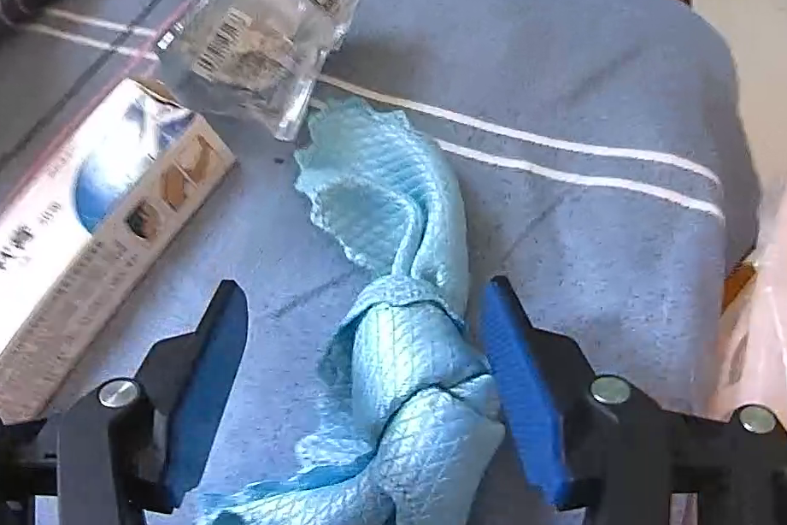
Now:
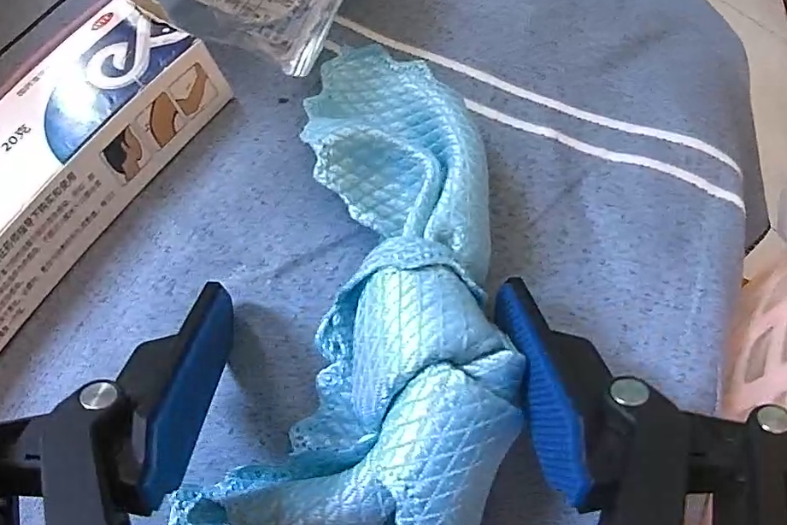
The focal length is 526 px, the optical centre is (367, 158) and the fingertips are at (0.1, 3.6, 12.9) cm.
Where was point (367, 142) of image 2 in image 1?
[354, 189]
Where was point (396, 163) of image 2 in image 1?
[381, 208]
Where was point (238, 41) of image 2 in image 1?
[234, 112]
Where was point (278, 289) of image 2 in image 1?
[280, 327]
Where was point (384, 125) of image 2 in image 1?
[369, 172]
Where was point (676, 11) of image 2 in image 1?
[652, 26]
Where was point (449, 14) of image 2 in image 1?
[427, 61]
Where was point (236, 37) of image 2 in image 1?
[231, 108]
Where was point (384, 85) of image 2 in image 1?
[367, 135]
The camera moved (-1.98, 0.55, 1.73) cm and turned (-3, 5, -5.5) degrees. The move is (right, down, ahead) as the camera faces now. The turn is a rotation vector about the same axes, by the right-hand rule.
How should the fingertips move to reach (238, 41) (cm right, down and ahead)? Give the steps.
Match in image 1: (234, 112)
Lens distortion: small
With the camera's turn undone = (234, 112) rotated by (3, -5, 5.5) degrees = (190, 67)
Parallax in x = 190 - 238 = -48 px
Pixels from centre = 190 - 367 = -177 px
Depth = (focal length * move right - pixels from centre * move ahead) / parallax = (526 * (-1.98) - (-177) * 1.73) / (-48) = (-1041.48 - (-306.21)) / (-48) = -735.27 / (-48) = 15.3 cm
Right of the camera: about -3.9 cm
Down from the camera: about -3.5 cm
Offset = (right, down, depth) - fingertips = (-3.9, -3.5, 15.3) - (0.1, 3.6, 12.9) = (-4.0, -7.1, 2.4) cm
Between the fingers? no
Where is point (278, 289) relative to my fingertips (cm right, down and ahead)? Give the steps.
Match in image 1: (280, 327)
Lens distortion: small
With the camera's turn undone = (280, 327) rotated by (3, -5, 5.5) degrees = (219, 289)
Parallax in x = 219 - 278 = -59 px
Pixels from centre = 219 - 367 = -148 px
Depth = (focal length * move right - pixels from centre * move ahead) / parallax = (526 * (-1.98) - (-148) * 1.73) / (-59) = (-1041.48 - (-256.04)) / (-59) = -785.44 / (-59) = 13.3 cm
Right of the camera = (x - centre x) * depth / focal length = (278 - 367) * 13.3 / 526 = -2.3 cm
Down from the camera = (y - centre y) * depth / focal length = (289 - 158) * 13.3 / 526 = 3.3 cm
Offset = (right, down, depth) - fingertips = (-2.3, 3.3, 13.3) - (0.1, 3.6, 12.9) = (-2.4, -0.3, 0.4) cm
Between the fingers? maybe
